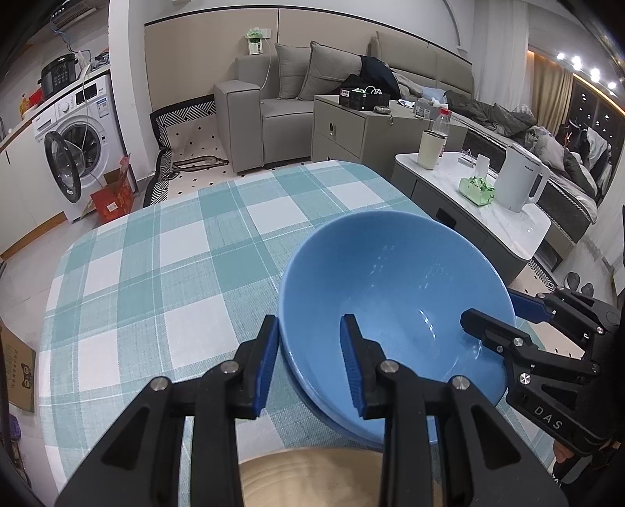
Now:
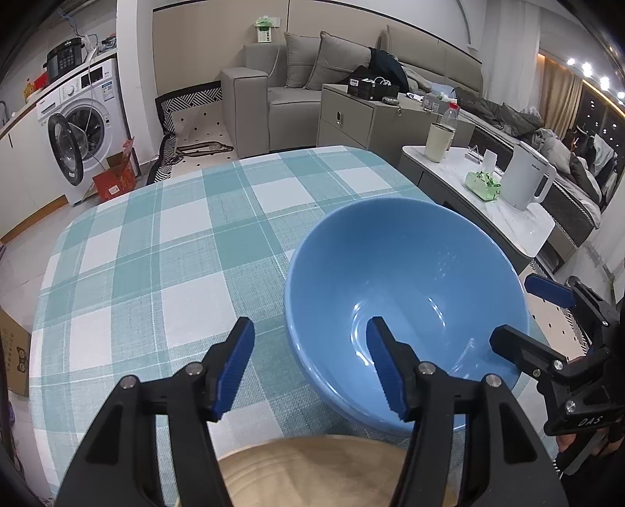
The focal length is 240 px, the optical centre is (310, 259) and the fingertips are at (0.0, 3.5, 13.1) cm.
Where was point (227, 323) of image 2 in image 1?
[228, 345]
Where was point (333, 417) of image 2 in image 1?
[333, 430]
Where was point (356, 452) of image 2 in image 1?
[355, 463]
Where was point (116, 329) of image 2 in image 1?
[123, 351]
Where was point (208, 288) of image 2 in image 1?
[208, 311]
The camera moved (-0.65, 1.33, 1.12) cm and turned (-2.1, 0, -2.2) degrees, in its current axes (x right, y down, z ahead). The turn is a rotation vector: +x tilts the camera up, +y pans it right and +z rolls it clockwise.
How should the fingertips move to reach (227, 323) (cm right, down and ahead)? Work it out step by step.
Same point in image 1: (228, 345)
Lens distortion: small
With the camera's turn undone = (228, 345) rotated by (2.1, 0, 2.2) degrees = (226, 332)
Parallax in y = 332 - 323 = 9 px, too small to triangulate
Depth ≈ 21.1 cm
Right of the camera ≈ -7.8 cm
Down from the camera ≈ 6.1 cm
From the fingertips = (right, down, depth) - fingertips = (-7.8, 6.1, 21.1) - (0.0, 3.5, 13.1) = (-7.8, 2.6, 8.0) cm
Would closing now pinch that exact spot? no
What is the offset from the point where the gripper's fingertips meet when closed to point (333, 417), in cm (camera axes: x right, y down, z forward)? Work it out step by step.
Same point in image 1: (333, 430)
Lens distortion: too large to triangulate
Depth ≈ 16.3 cm
Right of the camera ≈ 1.9 cm
Down from the camera ≈ 12.9 cm
From the fingertips = (right, down, depth) - fingertips = (1.9, 12.9, 16.3) - (0.0, 3.5, 13.1) = (1.9, 9.4, 3.2) cm
Would closing now pinch that exact spot? no
